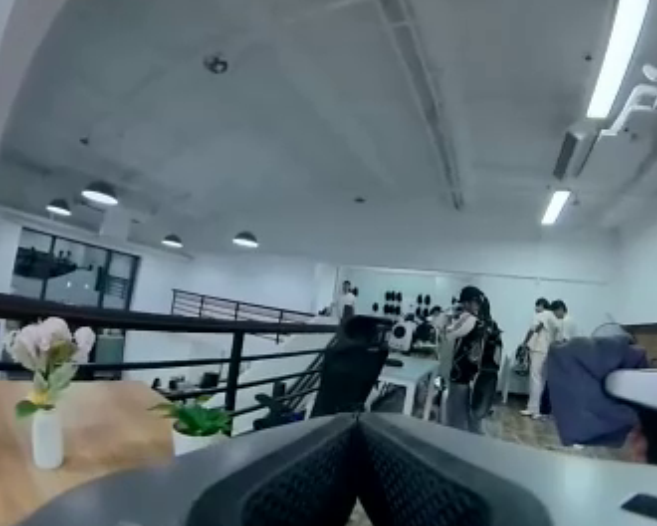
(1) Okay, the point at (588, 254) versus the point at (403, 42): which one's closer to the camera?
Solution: The point at (403, 42) sits closer.
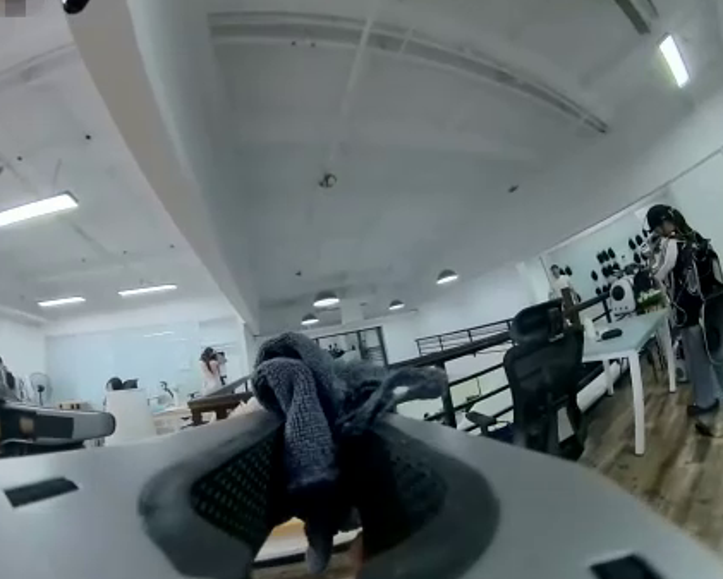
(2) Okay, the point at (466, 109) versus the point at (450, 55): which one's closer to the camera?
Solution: The point at (450, 55) sits closer.
